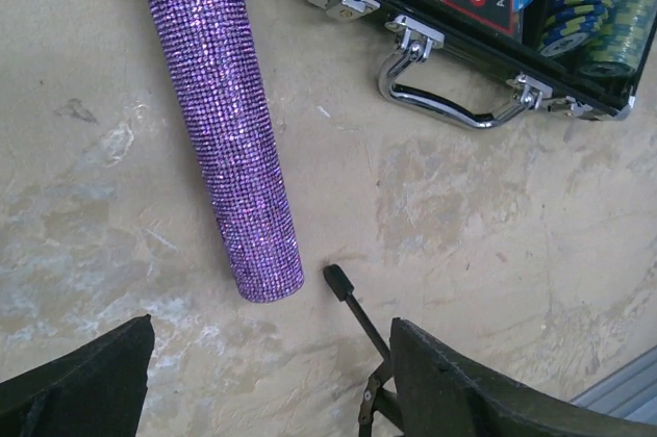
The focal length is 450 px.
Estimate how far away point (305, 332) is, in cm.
28.6
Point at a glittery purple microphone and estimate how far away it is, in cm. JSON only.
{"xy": [204, 30], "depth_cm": 18.0}
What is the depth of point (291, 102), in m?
0.245
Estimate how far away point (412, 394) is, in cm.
12.1
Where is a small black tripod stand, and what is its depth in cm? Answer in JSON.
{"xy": [378, 400], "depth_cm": 29.2}
